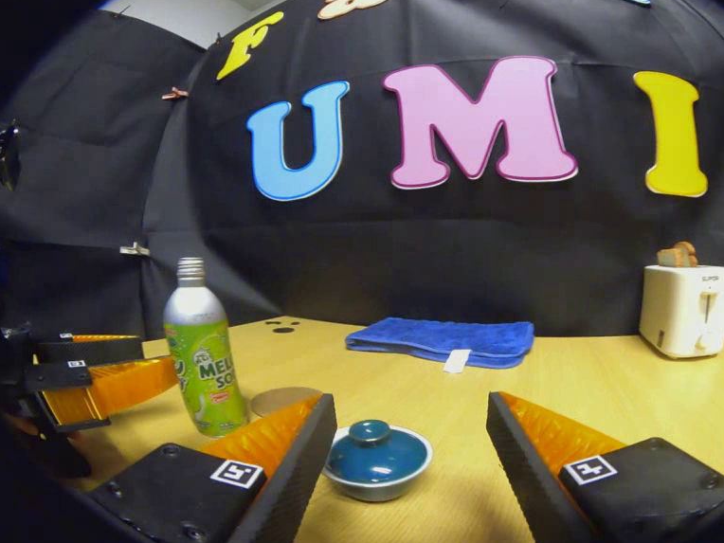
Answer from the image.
Q1. Distance of the lidded teacup @ (378, 459) relative to the point at (618, 381)? Reply in plain English.
A1. The distance of the point at (618, 381) from the lidded teacup @ (378, 459) is about 13.9 inches.

Q2. Between the point at (436, 469) and the point at (257, 150), how much farther out is the latter? Reply in plain English.
A2. The depth of the point at (257, 150) exceeds that of the point at (436, 469) by 24.4 inches.

Q3. I want the one farther from the camera, the lidded teacup @ (378, 459) or the point at (640, 316). Reply in plain English.
A3. Comparing how far the lidded teacup @ (378, 459) and the point at (640, 316) are from the camera, the farther is the point at (640, 316).

Q4. depth check: the point at (279, 262) vs the point at (526, 118), which is farther
Reply in plain English.
A4. Looking at the point at (279, 262) and the point at (526, 118), the one further back is the point at (279, 262).

Q5. depth from camera for the point at (618, 381)
Reply in plain English.
A5. The scene depth at the point at (618, 381) is 10.8 inches.

